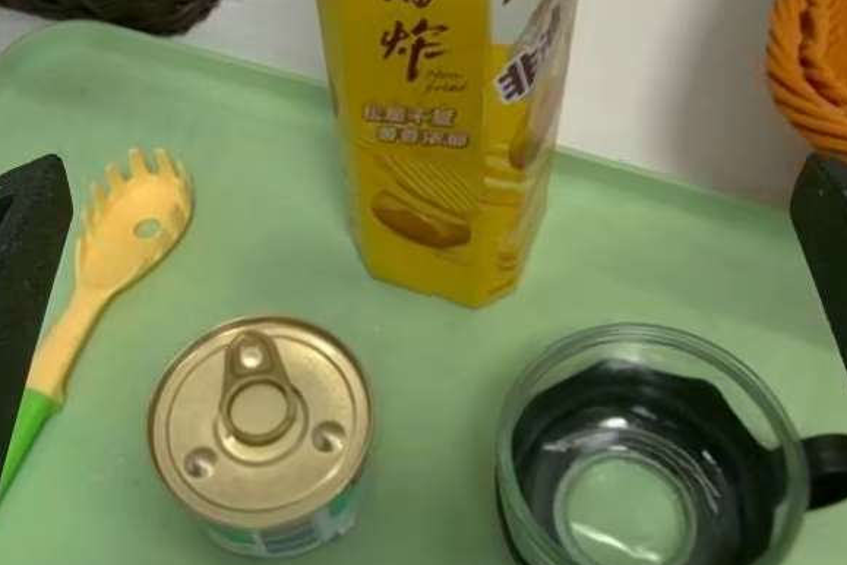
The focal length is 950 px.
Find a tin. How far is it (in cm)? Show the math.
Position in the image: (262, 419)
Endpoints: (150, 413), (364, 455)
Span in the image = √((364 - 150)² + (455 - 413)²) = 218 px
Actual span ≈ 6.4 cm
Distance = focal length · actual span / span in the image = 950 · 6.4 / 218 = 27.9 cm
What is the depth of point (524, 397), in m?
0.256
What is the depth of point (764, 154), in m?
0.356
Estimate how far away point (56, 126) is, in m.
0.401
